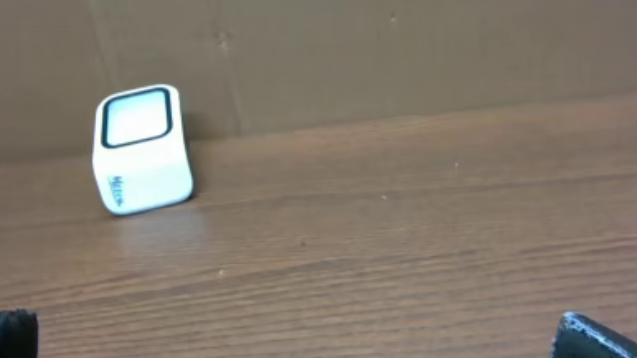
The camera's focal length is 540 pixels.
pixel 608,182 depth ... 45.7cm
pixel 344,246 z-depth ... 43.2cm
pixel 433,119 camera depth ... 61.8cm
